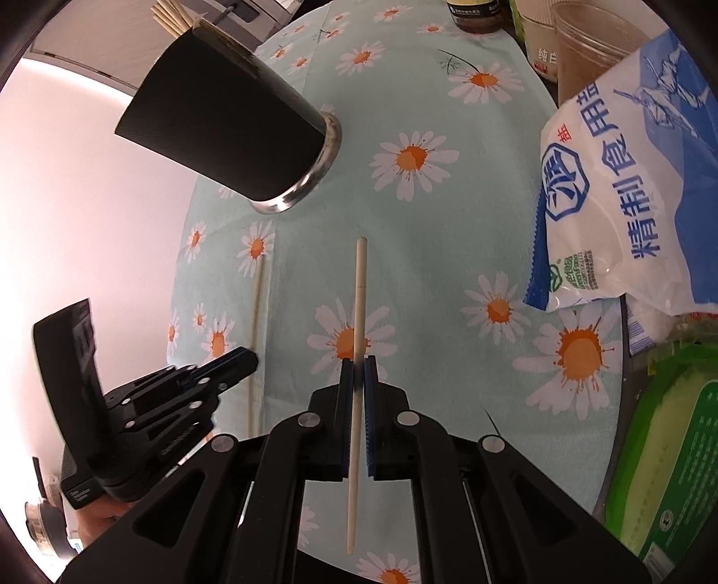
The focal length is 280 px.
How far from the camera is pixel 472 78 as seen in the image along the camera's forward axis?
153 millimetres

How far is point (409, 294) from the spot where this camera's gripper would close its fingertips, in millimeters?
57

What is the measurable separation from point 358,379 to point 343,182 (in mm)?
148

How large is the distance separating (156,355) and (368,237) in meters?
1.496

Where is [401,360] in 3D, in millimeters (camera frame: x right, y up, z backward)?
(26, -35, -155)

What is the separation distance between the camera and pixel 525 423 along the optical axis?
0.112 metres

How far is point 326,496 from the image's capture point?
16.2 cm

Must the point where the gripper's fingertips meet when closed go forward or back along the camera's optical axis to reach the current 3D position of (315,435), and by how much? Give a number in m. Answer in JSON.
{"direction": "back", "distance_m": 0.055}

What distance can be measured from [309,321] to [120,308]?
1.393m

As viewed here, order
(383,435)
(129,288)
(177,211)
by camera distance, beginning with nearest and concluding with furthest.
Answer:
(383,435)
(129,288)
(177,211)

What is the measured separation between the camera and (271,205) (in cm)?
23.0

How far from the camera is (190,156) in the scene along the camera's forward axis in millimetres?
154

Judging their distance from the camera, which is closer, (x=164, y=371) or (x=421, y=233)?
(x=421, y=233)

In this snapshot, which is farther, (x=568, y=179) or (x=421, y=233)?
(x=421, y=233)

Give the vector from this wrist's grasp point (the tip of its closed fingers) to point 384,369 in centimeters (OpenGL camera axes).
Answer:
(1.6, -0.5, -3.0)

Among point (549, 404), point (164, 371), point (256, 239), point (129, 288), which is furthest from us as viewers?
point (129, 288)

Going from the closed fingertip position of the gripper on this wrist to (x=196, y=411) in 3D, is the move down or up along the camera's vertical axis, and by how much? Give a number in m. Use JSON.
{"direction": "down", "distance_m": 0.024}

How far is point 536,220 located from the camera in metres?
0.123

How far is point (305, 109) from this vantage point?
18.2 centimetres

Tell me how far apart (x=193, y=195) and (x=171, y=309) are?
0.181 m

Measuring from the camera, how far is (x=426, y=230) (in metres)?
0.159

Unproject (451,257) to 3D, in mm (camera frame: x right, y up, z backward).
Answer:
(54, 23, -149)

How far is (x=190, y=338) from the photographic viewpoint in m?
0.286

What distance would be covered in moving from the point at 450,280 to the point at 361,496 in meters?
0.151

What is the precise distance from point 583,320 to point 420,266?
0.325ft

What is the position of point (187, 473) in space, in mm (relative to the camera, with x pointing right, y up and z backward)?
(-43, -45, -50)
